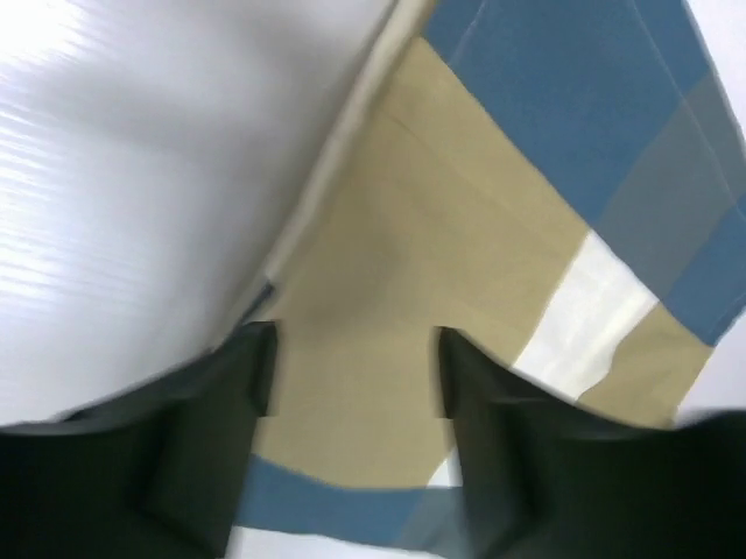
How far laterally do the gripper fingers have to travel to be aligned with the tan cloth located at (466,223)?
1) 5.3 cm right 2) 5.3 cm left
1

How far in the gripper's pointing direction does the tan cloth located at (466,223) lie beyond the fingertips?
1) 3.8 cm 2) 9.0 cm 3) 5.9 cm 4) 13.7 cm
2

